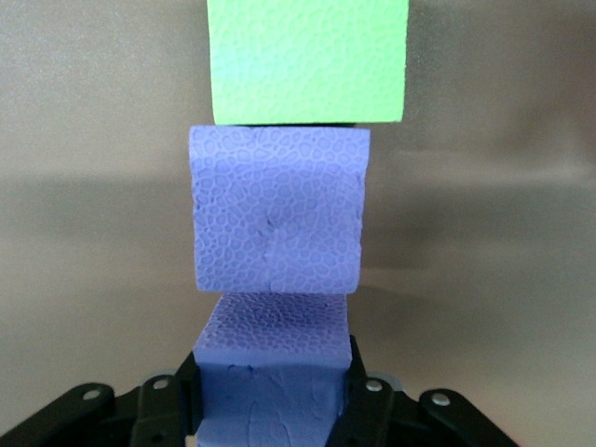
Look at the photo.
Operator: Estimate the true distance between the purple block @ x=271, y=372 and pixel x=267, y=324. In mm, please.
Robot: 18 millimeters
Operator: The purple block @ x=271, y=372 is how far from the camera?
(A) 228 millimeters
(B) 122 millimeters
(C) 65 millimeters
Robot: B
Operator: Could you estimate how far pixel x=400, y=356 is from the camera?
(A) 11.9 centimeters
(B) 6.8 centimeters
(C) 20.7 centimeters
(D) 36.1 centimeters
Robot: C
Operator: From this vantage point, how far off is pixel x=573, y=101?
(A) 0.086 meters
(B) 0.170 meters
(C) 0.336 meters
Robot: B
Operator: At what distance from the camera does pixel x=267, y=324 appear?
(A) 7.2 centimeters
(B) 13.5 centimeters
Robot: B
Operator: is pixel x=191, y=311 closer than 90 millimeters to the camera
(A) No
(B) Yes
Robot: A
